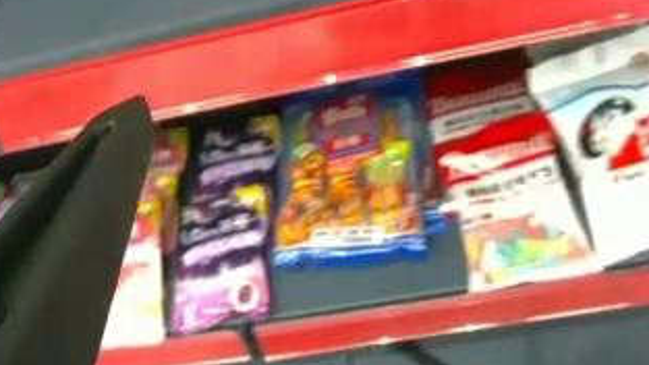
In this image, the depth of the spot at pixel (254,125) is roughly 0.820 meters.
As far as I can tell, the spot at pixel (247,52) is 0.352 meters from the camera.
In camera coordinates, the spot at pixel (544,272) has a depth of 0.640 meters.
From the viewpoint of this photo, the spot at pixel (457,131) is 0.725 meters away.
The z-distance from the camera to the spot at pixel (562,19) is 0.323 meters.
From the lens, the spot at pixel (274,139) is about 0.801 meters away.
The actual distance between the spot at pixel (254,125) and the spot at pixel (608,179) is close to 0.406 meters.
The distance between the camera and the spot at pixel (608,179) comes out to 0.636 meters.
